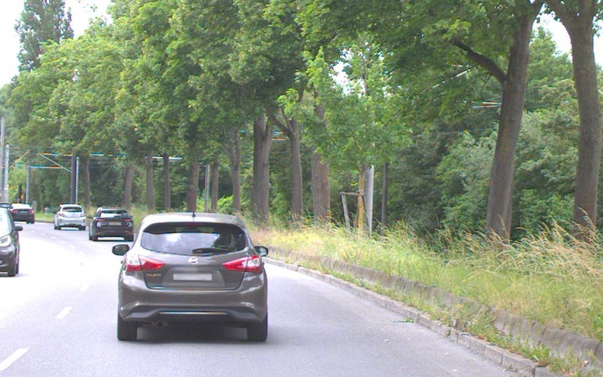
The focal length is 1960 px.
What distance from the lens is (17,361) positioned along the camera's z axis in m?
19.8

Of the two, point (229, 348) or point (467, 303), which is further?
point (467, 303)

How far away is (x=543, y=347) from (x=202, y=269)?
14.0 feet

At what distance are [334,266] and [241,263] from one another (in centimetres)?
2270

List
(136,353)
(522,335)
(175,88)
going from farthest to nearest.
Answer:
(175,88), (522,335), (136,353)

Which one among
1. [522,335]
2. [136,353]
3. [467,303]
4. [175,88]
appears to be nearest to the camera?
[136,353]

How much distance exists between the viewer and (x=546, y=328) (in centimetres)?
2107

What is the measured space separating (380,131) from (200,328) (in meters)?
34.5

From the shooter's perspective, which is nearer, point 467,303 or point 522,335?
point 522,335

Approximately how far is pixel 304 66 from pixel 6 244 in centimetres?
2415

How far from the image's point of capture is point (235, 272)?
21.9 meters

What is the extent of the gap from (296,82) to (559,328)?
4515 cm

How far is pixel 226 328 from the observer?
22740 mm

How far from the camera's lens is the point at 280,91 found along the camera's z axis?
6626cm

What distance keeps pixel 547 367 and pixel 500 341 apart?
355cm

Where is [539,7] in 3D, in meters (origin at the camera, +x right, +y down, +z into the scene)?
(4.12, -3.12, 33.98)

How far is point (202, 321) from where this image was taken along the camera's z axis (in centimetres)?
2182

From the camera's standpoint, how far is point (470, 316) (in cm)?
2480

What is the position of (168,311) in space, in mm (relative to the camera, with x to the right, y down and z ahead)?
(-1476, 1355, 21759)

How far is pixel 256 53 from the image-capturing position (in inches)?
2433

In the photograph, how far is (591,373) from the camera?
55.3ft

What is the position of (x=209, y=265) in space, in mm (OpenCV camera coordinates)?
(-1029, 863, 21908)

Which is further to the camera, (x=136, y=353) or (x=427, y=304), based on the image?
(x=427, y=304)
